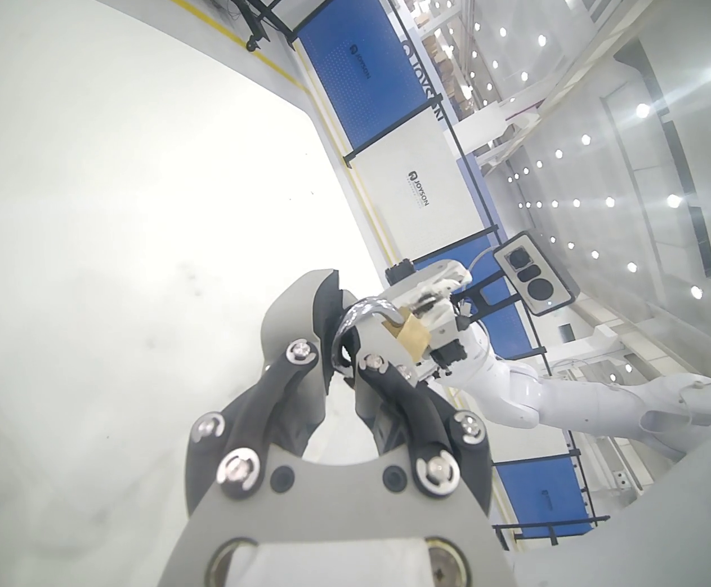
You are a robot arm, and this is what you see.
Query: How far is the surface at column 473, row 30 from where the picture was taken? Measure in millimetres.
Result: It's about 5043 millimetres away.
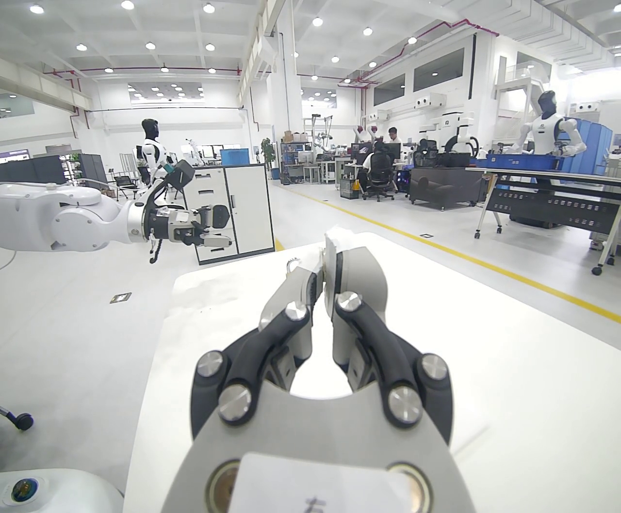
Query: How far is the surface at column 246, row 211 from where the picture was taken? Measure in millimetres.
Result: It's about 2387 millimetres away.
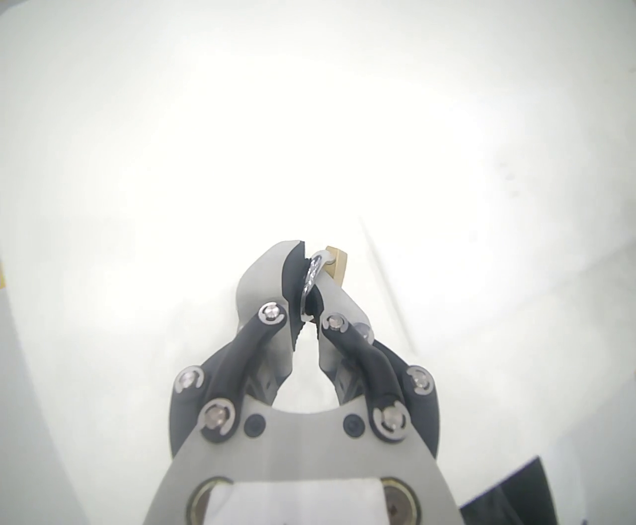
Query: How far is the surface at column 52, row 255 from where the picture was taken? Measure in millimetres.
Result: It's about 173 millimetres away.
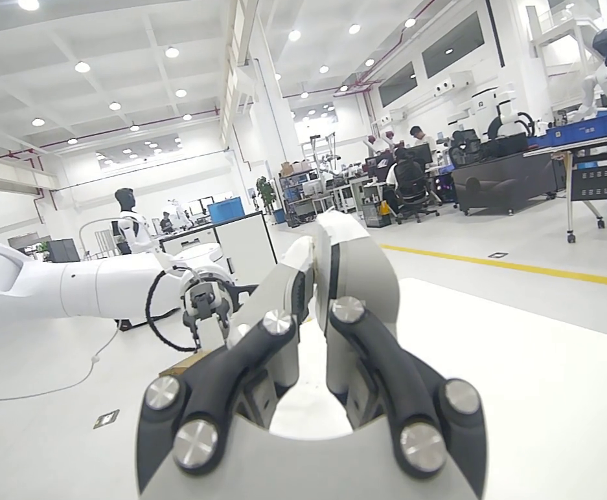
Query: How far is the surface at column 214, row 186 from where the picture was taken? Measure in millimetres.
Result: It's about 7298 millimetres away.
